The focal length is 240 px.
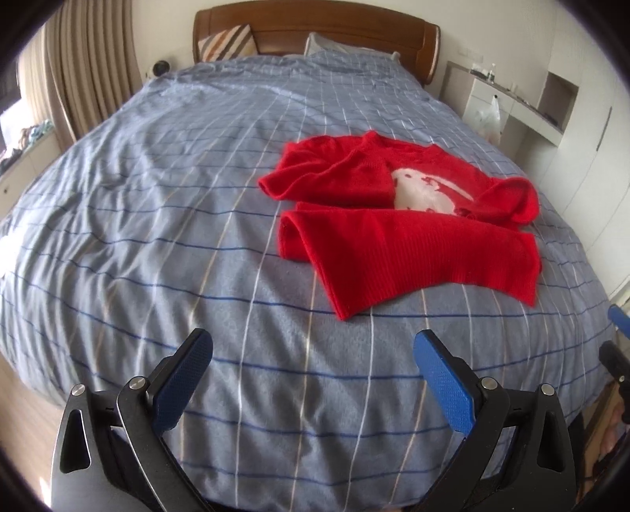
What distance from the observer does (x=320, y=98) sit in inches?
23.68

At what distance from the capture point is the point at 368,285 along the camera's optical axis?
19.7 cm

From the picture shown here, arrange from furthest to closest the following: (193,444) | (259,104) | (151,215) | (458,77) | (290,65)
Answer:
(458,77) > (290,65) > (259,104) > (151,215) > (193,444)

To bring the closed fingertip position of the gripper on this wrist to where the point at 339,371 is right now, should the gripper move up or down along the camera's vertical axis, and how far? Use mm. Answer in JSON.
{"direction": "down", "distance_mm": 47}

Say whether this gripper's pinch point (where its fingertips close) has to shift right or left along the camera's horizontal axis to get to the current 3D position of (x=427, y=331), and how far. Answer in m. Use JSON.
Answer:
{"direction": "right", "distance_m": 0.055}

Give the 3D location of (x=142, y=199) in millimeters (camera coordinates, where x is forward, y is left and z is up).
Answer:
(267, 233, 85)

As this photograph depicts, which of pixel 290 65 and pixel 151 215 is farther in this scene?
pixel 290 65

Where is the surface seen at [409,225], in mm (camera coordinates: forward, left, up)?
(213, -91, 33)

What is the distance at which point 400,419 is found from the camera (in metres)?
0.15

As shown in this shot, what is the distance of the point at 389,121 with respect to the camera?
1.614 ft

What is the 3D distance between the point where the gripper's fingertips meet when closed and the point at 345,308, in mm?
59

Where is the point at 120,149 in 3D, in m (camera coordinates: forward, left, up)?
(0.358, 0.409, 0.239)

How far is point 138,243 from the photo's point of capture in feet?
0.72

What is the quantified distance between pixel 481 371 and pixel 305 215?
214 millimetres

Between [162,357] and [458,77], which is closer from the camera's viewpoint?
[162,357]

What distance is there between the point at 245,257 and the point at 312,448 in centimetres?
17.4

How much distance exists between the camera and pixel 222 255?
0.711ft

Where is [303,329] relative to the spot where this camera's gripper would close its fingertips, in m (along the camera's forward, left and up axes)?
(0.050, 0.006, -0.017)

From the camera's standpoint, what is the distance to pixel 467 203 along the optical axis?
30.4cm

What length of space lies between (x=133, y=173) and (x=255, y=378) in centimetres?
38.2

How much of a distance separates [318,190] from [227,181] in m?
0.13

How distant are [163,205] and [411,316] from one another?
0.30 m

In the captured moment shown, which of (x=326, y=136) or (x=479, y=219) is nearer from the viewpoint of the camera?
(x=479, y=219)

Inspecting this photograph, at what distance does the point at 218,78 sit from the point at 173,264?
3.426 feet

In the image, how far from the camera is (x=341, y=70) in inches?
39.30

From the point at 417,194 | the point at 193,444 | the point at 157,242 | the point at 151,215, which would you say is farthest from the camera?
the point at 417,194

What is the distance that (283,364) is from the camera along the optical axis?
167 millimetres
